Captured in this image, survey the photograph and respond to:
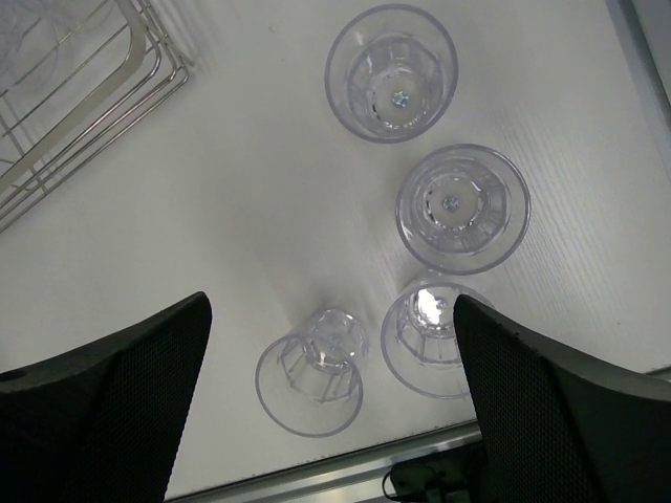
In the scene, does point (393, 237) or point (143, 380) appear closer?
point (143, 380)

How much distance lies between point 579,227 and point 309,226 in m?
0.224

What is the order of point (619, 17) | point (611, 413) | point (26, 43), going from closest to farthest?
point (611, 413), point (619, 17), point (26, 43)

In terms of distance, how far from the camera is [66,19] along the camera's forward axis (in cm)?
38.9

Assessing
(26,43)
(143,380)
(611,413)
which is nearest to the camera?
(611,413)

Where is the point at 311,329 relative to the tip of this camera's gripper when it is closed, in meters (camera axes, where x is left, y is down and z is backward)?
(0.021, 0.056, -0.241)

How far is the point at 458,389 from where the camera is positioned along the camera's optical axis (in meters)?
0.370

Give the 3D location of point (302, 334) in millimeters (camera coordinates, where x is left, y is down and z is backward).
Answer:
(33, 80, -393)

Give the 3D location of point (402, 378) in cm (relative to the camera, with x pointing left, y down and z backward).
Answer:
(-5.9, 11.7, -37.5)

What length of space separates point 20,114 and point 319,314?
0.371 meters

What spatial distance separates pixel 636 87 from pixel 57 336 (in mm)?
604

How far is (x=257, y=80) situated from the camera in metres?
0.362

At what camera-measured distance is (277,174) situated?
0.373m

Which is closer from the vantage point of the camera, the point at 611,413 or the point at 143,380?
the point at 611,413

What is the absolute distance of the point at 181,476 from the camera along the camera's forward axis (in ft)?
1.492

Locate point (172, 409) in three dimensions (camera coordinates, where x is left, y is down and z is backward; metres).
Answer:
(0.046, 0.044, -0.115)

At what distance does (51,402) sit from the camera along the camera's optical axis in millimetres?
66

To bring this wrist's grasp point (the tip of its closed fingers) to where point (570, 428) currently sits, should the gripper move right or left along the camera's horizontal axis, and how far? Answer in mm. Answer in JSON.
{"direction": "right", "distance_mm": 46}

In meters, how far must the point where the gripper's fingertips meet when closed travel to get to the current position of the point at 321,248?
0.227

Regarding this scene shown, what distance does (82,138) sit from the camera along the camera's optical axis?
0.409 m

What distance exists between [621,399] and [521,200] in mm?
298

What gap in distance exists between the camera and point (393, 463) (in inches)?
15.58

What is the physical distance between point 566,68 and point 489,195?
0.109 metres

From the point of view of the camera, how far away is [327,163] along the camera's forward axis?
36.1 centimetres

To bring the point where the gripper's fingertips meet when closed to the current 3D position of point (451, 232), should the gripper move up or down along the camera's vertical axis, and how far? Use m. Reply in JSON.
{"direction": "up", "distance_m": 0.034}

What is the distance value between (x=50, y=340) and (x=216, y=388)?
0.684 feet

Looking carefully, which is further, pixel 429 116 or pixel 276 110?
pixel 276 110
